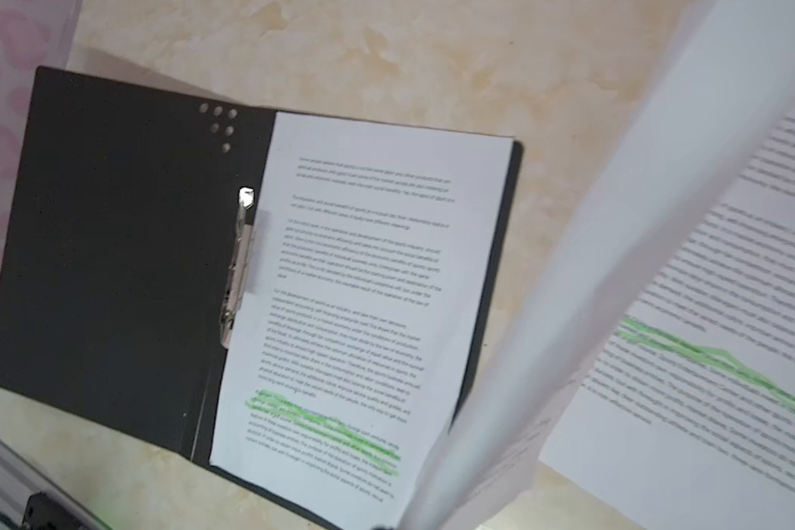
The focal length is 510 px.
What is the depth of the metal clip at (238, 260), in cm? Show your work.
True size ≈ 13.3 cm
Opposite edges: (227, 347), (248, 188)
Size in pixels = √((248 - 227)² + (347 - 188)²) = 160 px
Depth = focal length × true size / size in pixels = 510 × 13.3 / 160 = 42.4 cm
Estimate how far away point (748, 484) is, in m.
0.302
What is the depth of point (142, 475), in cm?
48.7
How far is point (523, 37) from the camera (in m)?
0.372
